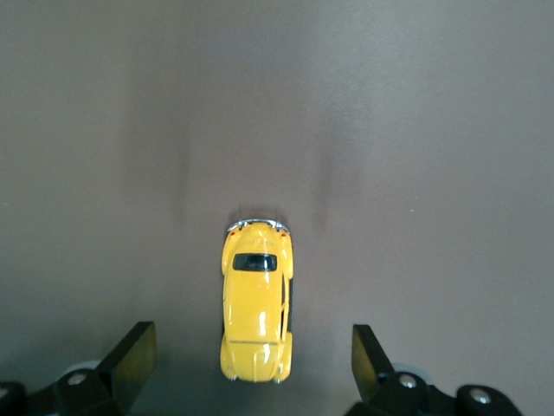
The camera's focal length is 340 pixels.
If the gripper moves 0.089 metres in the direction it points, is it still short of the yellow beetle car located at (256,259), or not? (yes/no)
No
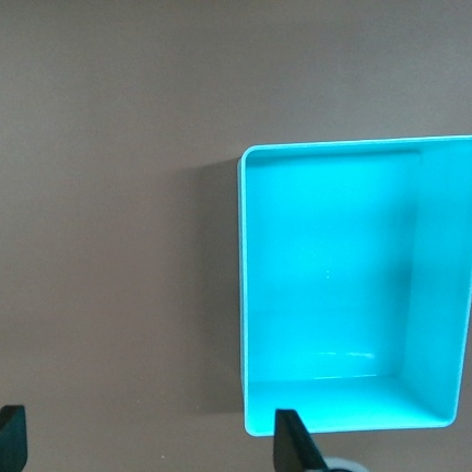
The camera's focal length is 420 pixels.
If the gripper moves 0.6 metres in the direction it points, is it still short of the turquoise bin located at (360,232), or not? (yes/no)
No
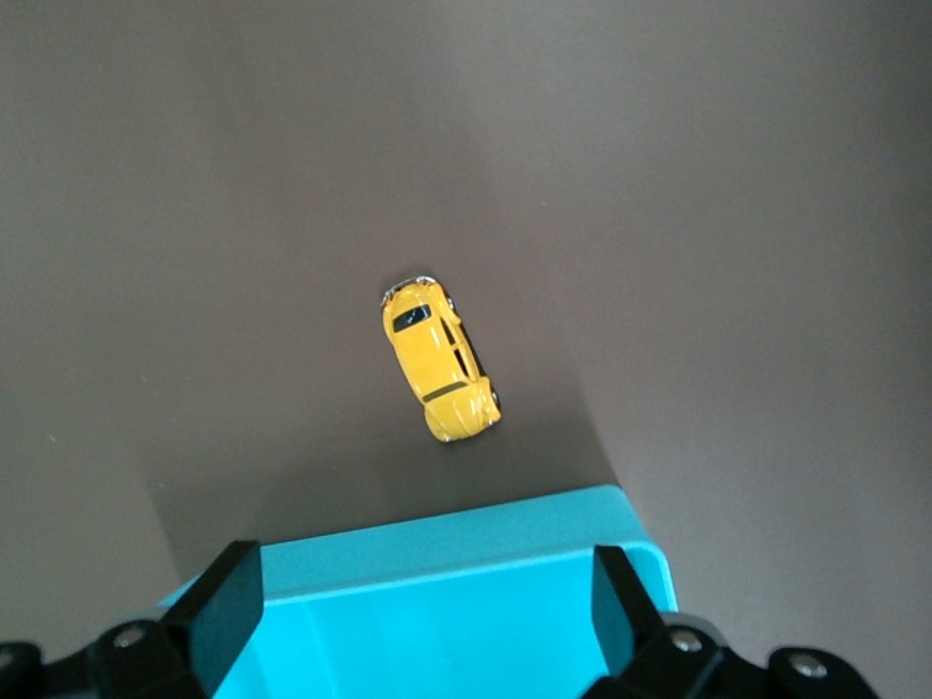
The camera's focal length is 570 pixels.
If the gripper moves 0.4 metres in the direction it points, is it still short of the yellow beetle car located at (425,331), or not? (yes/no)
No
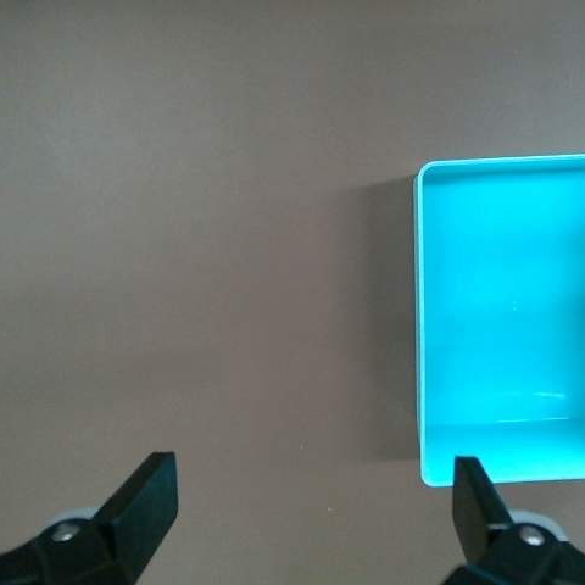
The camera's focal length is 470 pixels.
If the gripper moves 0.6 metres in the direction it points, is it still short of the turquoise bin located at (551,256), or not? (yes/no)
No
